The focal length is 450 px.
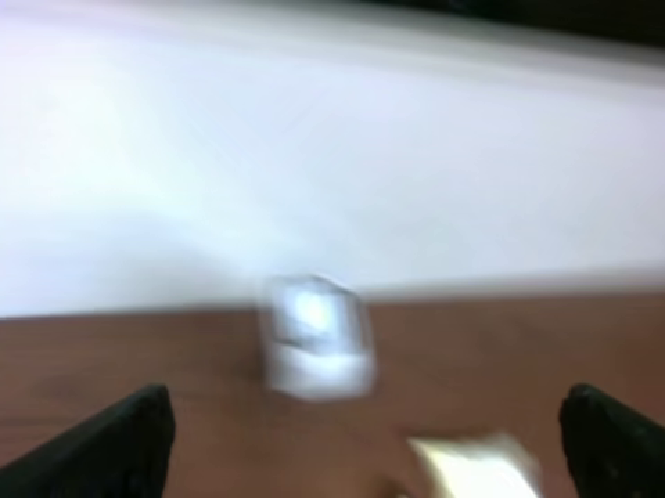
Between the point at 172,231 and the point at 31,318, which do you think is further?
the point at 31,318

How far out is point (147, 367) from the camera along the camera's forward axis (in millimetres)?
544

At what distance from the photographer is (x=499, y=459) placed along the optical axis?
480 mm

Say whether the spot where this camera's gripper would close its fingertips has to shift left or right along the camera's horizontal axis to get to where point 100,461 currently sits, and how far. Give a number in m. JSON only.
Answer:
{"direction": "left", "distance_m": 0.044}

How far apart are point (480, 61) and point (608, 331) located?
1.730 feet

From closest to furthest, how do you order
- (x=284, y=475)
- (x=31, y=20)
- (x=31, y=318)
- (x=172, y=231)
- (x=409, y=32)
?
(x=31, y=20)
(x=409, y=32)
(x=284, y=475)
(x=172, y=231)
(x=31, y=318)

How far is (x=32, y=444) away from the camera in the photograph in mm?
464

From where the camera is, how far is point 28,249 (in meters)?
0.507

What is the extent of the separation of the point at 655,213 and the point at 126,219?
0.767m

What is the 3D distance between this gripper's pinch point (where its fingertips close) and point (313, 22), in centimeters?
39.4

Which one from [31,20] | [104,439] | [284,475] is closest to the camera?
[104,439]

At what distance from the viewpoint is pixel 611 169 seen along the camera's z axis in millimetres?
596

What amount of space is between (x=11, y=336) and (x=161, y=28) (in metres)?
0.402

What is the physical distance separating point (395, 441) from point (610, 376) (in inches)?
14.48

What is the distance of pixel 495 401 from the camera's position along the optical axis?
0.585 metres

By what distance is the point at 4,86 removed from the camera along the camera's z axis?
39.1 centimetres

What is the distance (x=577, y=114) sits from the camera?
0.521 m

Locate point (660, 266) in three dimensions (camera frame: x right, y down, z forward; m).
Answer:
(0.616, 0.033, 0.799)

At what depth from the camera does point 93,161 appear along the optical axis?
45.0 centimetres

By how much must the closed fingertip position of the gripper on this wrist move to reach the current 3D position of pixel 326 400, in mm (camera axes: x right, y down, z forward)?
(-12, 151, 454)

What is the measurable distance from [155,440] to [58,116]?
414 mm

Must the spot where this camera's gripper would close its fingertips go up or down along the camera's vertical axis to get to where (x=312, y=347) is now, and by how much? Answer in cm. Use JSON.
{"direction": "down", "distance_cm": 8.1}

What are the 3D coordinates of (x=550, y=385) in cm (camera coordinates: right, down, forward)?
(31.1, 19.5, 61.8)

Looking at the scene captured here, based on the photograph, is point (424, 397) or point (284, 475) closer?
point (284, 475)

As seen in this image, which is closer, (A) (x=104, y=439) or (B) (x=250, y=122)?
(A) (x=104, y=439)

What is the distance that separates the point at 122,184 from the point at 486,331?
53.0 cm

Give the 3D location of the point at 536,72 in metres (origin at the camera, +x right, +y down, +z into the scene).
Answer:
(0.222, -0.192, 0.472)
